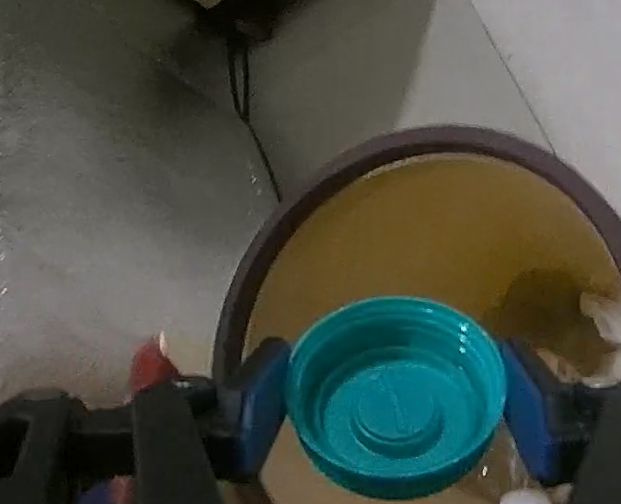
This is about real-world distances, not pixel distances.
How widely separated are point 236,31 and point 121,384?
57.0cm

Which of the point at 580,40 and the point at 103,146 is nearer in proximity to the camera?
the point at 103,146

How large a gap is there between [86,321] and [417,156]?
0.23 m

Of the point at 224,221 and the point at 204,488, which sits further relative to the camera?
the point at 224,221

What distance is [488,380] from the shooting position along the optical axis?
13.0 centimetres

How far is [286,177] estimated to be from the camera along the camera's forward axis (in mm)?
765

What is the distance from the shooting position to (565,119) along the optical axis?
1.914 feet

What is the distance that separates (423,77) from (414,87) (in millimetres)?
15

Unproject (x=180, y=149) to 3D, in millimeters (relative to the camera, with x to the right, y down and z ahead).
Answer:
(-122, -94, 628)

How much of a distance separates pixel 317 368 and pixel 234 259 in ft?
1.54

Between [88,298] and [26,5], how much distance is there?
0.898 ft

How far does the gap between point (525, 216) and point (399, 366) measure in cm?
26.9

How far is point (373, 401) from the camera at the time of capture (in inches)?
5.25

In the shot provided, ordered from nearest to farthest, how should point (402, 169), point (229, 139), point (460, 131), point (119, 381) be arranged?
point (460, 131) → point (402, 169) → point (119, 381) → point (229, 139)

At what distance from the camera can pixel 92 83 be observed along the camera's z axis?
1.853ft

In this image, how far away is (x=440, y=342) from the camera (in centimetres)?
14.2

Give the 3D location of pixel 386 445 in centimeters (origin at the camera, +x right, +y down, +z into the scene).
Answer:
(1.4, 3.7, 12.6)

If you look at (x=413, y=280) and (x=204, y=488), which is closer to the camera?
(x=204, y=488)

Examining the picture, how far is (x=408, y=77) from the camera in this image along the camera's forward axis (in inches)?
27.71

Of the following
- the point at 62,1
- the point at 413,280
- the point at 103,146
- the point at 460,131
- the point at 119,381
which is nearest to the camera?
the point at 460,131

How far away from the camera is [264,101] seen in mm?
824

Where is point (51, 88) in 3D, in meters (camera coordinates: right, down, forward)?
(-0.210, -0.125, 0.511)

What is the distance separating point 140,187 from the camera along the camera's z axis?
54.6cm
